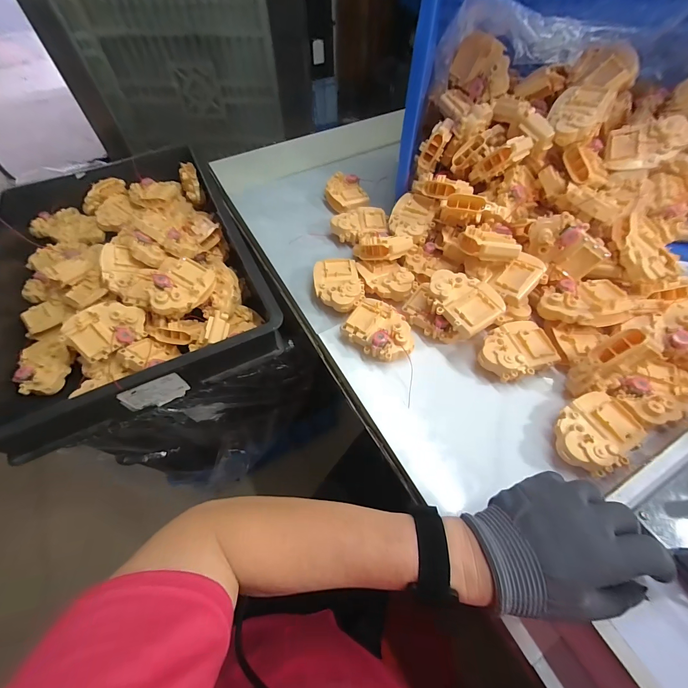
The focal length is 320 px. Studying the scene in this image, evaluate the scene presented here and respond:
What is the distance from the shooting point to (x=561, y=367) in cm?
43.4

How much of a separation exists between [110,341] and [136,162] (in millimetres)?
435

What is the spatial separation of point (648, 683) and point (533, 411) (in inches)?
9.18

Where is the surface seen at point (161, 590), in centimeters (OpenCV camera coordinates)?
(-9.6, 12.9, 16.9)

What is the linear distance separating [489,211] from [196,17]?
1.612 meters

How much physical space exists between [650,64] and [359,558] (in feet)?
2.761

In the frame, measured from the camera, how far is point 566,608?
21.4 centimetres

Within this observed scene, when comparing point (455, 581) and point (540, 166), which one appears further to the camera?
point (540, 166)

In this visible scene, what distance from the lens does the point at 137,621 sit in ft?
0.504

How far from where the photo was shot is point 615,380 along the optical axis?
388 mm

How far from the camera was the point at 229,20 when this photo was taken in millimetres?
1306

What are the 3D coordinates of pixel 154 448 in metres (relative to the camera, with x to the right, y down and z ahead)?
(-0.318, 0.175, 0.540)

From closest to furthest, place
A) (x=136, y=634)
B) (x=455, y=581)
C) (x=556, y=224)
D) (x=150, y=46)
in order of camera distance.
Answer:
(x=136, y=634), (x=455, y=581), (x=556, y=224), (x=150, y=46)

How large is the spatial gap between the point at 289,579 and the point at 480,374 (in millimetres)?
324

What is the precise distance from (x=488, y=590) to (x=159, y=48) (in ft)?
6.699

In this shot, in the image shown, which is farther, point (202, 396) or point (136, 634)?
point (202, 396)

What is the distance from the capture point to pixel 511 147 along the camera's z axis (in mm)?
455

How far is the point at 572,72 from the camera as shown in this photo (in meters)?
0.507

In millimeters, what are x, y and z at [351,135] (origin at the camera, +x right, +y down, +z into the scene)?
(17, -479, 739)

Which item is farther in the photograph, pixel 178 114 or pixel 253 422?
pixel 178 114

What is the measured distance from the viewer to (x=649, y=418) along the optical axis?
36.7 cm

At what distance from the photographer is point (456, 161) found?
53.5 cm

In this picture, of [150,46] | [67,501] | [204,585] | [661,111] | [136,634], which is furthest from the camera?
[150,46]
